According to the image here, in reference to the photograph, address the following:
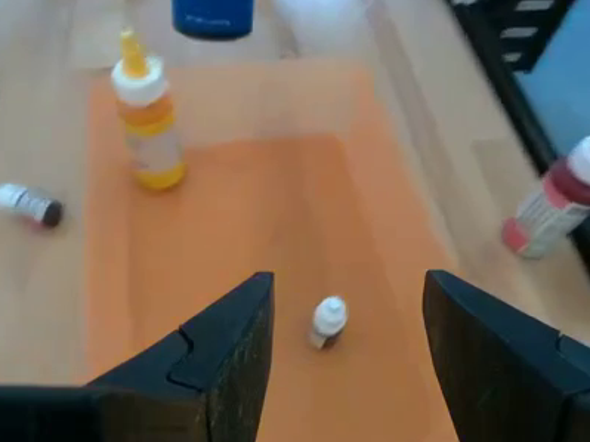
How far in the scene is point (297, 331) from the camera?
295 millimetres

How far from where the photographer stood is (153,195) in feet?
1.110

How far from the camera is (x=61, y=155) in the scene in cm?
35.0

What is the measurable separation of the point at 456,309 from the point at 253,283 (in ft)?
0.129

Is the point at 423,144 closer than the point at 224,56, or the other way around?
the point at 423,144

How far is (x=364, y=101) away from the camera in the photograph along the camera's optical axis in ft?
1.353

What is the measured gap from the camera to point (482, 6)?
24.60 inches

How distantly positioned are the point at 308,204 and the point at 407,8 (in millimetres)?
277

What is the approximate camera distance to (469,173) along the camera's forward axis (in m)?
0.379

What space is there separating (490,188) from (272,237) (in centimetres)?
17.7

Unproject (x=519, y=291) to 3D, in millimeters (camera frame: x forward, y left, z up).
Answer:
(326, -153, -48)

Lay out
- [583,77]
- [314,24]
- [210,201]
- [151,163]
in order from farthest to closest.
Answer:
[583,77] → [314,24] → [210,201] → [151,163]

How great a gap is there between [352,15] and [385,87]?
106 mm

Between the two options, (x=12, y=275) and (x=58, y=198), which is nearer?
(x=12, y=275)

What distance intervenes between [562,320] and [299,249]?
7.13 inches

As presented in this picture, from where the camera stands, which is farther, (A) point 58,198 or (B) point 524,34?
(B) point 524,34

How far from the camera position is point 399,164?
0.377 meters

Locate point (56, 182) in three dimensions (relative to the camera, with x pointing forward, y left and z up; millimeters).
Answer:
(337, 169, 27)

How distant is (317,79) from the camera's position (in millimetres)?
421

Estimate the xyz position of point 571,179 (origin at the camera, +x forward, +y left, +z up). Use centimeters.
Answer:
(28.1, -16.3, 2.5)

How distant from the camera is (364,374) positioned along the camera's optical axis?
0.934 feet

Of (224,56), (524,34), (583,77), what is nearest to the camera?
(224,56)

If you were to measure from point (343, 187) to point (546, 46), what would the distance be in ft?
1.719
